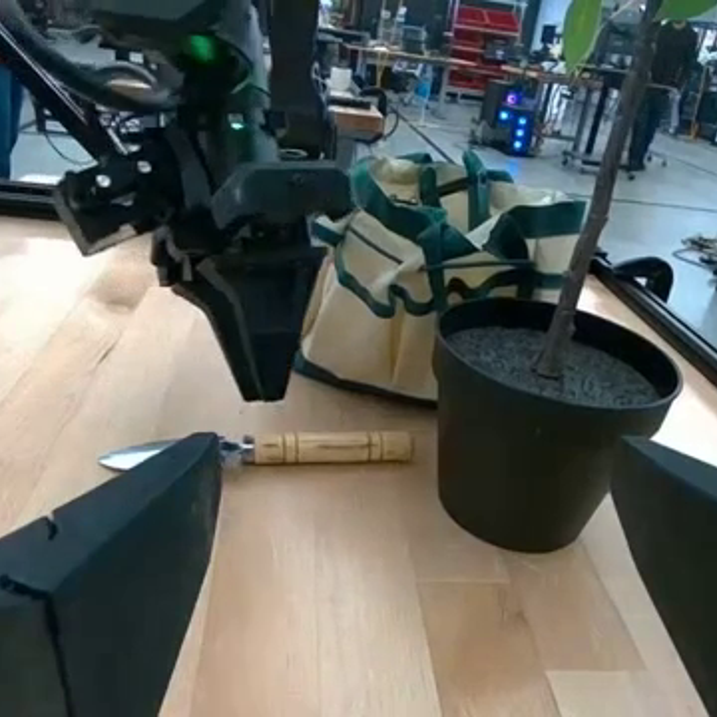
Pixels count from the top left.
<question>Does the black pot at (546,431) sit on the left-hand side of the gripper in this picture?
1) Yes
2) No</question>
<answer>2</answer>
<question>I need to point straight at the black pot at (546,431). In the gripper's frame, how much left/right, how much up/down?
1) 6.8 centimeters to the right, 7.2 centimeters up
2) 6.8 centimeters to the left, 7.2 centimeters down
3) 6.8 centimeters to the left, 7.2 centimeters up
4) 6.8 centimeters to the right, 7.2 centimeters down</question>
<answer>4</answer>
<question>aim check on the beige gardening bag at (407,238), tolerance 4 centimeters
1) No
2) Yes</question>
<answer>2</answer>
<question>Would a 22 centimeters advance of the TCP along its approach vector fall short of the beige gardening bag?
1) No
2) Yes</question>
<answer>2</answer>
